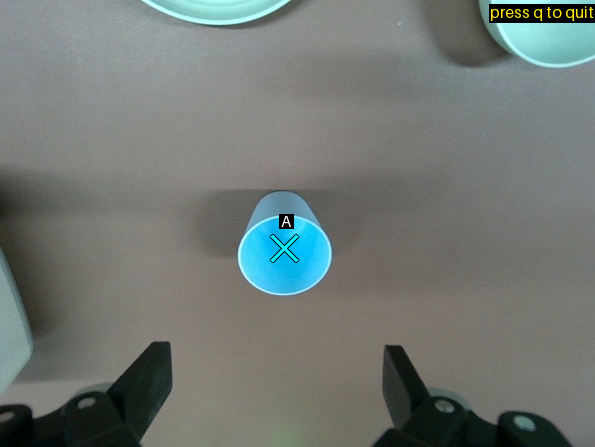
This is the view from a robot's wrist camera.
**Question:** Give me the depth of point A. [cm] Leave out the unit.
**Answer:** 37.2

